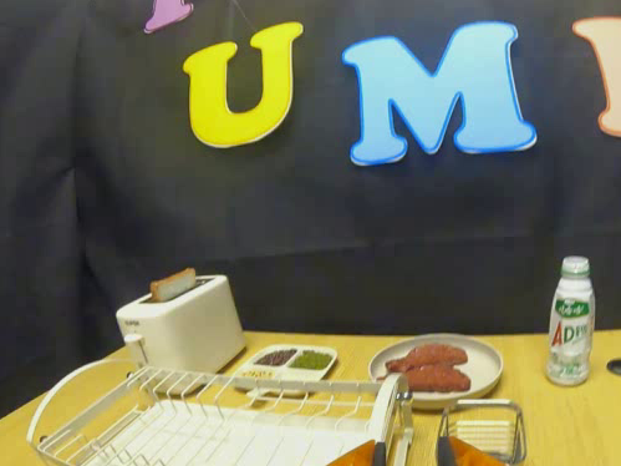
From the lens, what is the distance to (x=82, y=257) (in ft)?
3.415

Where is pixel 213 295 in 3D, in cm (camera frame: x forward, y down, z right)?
(69.1, 11.9, -17.2)

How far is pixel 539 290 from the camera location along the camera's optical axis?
620mm

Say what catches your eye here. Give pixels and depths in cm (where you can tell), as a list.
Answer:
- dish rack [208,436]: 45.0 cm
- small wire basket [483,432]

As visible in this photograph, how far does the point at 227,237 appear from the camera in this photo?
86.9cm

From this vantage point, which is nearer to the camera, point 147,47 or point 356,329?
point 356,329

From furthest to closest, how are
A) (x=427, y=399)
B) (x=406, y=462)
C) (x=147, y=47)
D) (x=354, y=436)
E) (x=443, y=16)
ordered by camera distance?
(x=147, y=47)
(x=443, y=16)
(x=427, y=399)
(x=354, y=436)
(x=406, y=462)

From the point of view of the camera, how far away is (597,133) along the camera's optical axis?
0.551 meters

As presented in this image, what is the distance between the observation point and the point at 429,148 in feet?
2.230

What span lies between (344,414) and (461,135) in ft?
1.776

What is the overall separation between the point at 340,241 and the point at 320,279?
9.8 centimetres

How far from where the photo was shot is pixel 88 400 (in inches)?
24.61

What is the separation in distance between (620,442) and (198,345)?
0.617 meters

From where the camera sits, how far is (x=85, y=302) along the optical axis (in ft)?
3.386

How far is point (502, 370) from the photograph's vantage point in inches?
18.60

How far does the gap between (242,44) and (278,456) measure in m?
0.884

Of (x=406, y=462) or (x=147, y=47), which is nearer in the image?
(x=406, y=462)

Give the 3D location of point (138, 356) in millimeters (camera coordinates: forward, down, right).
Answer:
(580, 208, -282)
